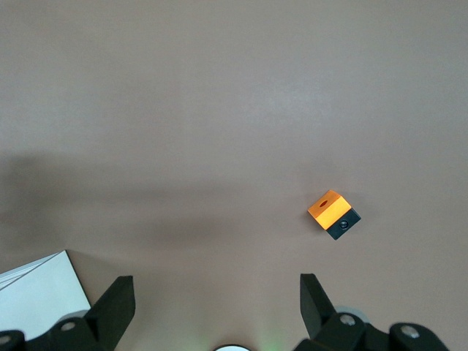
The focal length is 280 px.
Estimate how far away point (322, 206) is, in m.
0.608
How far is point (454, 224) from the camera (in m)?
0.650
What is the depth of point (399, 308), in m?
0.685
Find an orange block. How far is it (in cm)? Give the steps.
Position in the image: (332, 205)
Edges: (316, 220), (342, 197)
Apparent size = √((342 - 316)² + (220 - 197)²) = 35 px
Actual size ≈ 7.1 cm
Distance from the camera = focal length × actual size / apparent size = 280 × 7.1 / 35 = 56.8 cm
